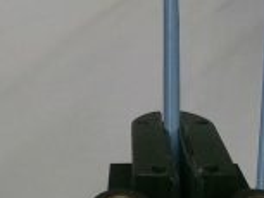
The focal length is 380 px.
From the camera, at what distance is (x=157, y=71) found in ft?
0.91

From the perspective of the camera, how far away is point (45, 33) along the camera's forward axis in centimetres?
30.5

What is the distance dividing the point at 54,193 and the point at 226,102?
0.13 meters

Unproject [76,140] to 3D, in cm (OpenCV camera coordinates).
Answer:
(-3.7, 2.8, 24.9)

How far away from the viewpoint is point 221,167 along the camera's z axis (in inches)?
3.06

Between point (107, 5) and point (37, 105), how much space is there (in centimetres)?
10.9

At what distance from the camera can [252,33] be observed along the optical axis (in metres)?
0.30

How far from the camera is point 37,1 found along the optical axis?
326mm

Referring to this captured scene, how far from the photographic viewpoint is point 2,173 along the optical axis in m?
0.24

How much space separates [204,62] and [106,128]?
90 millimetres

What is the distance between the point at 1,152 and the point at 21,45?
0.09 m

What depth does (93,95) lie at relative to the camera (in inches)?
10.59

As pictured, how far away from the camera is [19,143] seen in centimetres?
24.9

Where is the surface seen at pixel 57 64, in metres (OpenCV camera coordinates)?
(-0.056, -0.026, 0.286)

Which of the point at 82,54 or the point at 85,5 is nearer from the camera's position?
the point at 82,54

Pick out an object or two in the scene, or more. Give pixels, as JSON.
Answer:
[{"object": "wire", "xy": [171, 45]}]

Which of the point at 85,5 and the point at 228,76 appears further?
the point at 85,5
